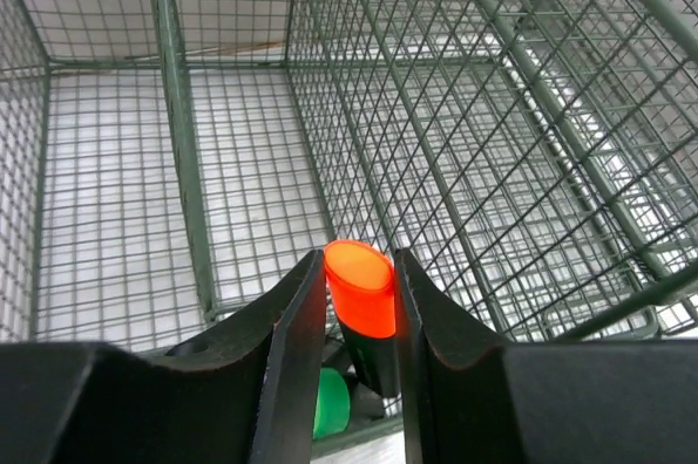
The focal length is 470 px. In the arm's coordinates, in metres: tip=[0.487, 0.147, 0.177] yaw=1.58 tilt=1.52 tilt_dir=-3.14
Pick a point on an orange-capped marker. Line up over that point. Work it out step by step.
Orange-capped marker: at (361, 291)
Spot straight below the gripper: (361, 260)
Offset right in the image ~ -0.001 m
Offset up in the image ~ -0.015 m
Image right, in the arm's axes = (cos(yaw), sin(yaw)) = (cos(1.58), sin(1.58)) = (-0.009, 1.000)
Image up, in the arm's axes = (-sin(yaw), cos(yaw)) = (-1.000, -0.009)
Move = offset right * image right + offset up * image up = -0.001 * (-0.009, 1.000) + (-0.015) * (-1.000, -0.009) = (0.015, -0.001) m
Target = tip + move = (0.487, 0.147) + (0.015, -0.001) = (0.502, 0.146) m
Distance to move = sqrt(0.015**2 + (-0.001)**2) = 0.015 m
Lined up already (within 0.02 m)? 0.015 < 0.02, so yes
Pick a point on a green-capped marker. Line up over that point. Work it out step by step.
Green-capped marker: at (331, 402)
Spot straight below the gripper: (361, 260)
Offset right in the image ~ -0.003 m
Offset up in the image ~ -0.033 m
Image right, in the arm's axes = (cos(yaw), sin(yaw)) = (cos(1.58), sin(1.58)) = (-0.009, 1.000)
Image up, in the arm's axes = (-sin(yaw), cos(yaw)) = (-1.000, -0.009)
Move = offset right * image right + offset up * image up = -0.003 * (-0.009, 1.000) + (-0.033) * (-1.000, -0.009) = (0.033, -0.003) m
Target = tip + move = (0.487, 0.147) + (0.033, -0.003) = (0.520, 0.144) m
Distance to move = sqrt(0.033**2 + (-0.003)**2) = 0.033 m
Lined up already (within 0.02 m)? 0.033 >= 0.02, so no
